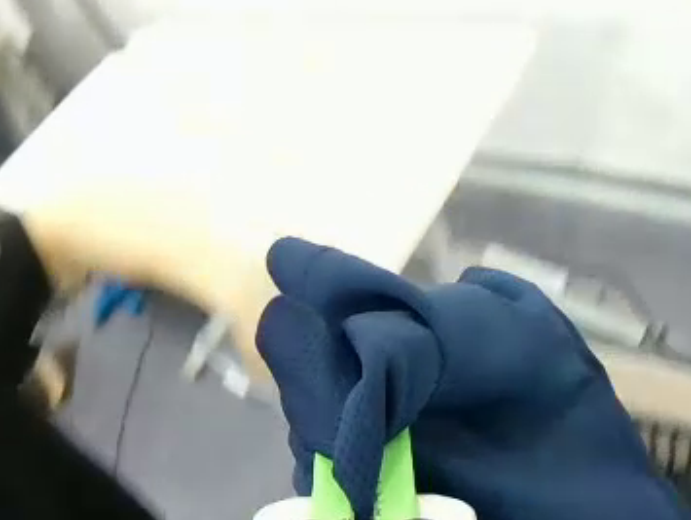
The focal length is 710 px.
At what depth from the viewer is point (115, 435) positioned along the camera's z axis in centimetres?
215.0

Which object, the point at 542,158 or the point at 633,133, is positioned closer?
the point at 633,133

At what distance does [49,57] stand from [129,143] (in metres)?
2.20

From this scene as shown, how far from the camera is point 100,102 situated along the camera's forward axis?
1.60m

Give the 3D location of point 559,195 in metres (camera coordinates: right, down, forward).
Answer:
(0.640, -0.189, 2.037)

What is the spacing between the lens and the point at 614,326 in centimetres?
169.9

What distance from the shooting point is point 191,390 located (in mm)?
2147

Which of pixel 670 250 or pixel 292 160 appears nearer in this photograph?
pixel 292 160

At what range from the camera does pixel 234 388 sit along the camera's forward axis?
2058 mm

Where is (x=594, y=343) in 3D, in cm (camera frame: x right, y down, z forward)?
(62.6, 21.3, 169.3)

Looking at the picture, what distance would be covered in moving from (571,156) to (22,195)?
1481mm

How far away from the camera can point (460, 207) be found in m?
2.17

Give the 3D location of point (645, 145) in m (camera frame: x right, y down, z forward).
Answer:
(0.805, -0.303, 1.760)

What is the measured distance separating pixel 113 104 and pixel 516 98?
42.73 inches

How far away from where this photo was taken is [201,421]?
2053 millimetres

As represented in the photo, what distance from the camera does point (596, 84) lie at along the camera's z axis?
5.576 ft

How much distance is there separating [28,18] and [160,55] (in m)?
1.88

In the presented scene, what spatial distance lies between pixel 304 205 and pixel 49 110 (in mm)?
2392

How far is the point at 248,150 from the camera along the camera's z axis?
120.3 centimetres

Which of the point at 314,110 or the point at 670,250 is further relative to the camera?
the point at 670,250

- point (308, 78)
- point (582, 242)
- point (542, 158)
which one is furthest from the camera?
point (542, 158)

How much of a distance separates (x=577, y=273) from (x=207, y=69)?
1.10m

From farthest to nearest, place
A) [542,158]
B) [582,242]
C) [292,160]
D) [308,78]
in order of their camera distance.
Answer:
[542,158] > [582,242] > [308,78] > [292,160]
